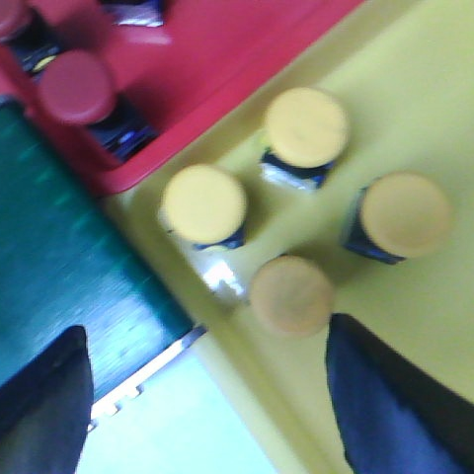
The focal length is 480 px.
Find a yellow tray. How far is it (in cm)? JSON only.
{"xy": [425, 74], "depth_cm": 29.4}
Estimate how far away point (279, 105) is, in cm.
22.7
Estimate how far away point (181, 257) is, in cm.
29.8
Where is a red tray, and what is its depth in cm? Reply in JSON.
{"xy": [188, 69], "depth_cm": 31.2}
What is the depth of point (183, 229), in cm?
22.6
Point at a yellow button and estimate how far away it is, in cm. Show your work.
Position in the image: (306, 120)
Opposite edges: (266, 127), (348, 127)
Size in the image = 348 - 266 = 82 px
Physical size ≈ 3.7 cm
Depth = focal length × physical size / size in the image = 480 × 3.7 / 82 = 21.7 cm
